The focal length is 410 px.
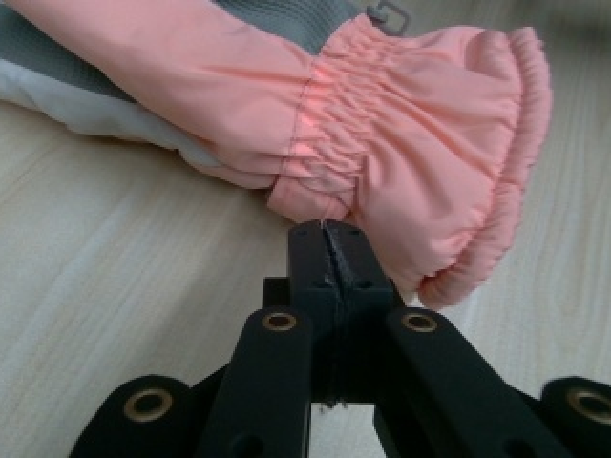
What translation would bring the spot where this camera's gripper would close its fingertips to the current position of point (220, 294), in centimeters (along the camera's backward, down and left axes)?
(-1.5, 1.4, 3.1)

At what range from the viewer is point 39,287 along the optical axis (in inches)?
4.51

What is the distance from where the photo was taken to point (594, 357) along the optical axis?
154mm

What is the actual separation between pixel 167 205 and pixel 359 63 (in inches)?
2.94

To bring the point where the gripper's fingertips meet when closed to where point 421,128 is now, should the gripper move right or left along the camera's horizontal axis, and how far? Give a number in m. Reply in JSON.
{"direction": "right", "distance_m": 0.021}

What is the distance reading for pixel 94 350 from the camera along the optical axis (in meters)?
0.112

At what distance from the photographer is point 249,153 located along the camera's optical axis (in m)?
0.097

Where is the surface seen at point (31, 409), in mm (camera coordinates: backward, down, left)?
(-103, 47, 72)

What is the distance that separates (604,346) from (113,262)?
17.5 centimetres

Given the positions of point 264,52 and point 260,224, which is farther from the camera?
point 260,224

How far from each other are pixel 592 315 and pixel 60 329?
0.604ft

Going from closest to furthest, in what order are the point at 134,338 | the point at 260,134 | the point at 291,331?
the point at 291,331 < the point at 260,134 < the point at 134,338

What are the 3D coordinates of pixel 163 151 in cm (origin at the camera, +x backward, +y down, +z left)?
(-14.1, -2.7, 4.9)

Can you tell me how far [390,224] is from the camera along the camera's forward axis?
0.095 metres

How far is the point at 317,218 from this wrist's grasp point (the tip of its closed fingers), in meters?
0.011

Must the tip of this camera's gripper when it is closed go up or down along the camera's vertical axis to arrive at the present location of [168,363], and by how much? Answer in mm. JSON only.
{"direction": "down", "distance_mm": 32}

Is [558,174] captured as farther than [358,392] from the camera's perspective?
Yes

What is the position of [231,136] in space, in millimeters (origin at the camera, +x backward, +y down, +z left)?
(-95, -21, 17)

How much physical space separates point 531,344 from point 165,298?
0.127 meters

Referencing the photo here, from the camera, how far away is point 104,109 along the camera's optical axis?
0.109m

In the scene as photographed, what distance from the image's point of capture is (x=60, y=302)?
0.376 ft

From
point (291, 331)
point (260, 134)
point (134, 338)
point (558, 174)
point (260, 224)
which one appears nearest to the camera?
point (291, 331)

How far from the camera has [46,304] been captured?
11.3 centimetres

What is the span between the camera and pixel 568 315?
0.158 meters

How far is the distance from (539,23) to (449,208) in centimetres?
19.4

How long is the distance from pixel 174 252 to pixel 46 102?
0.188 feet
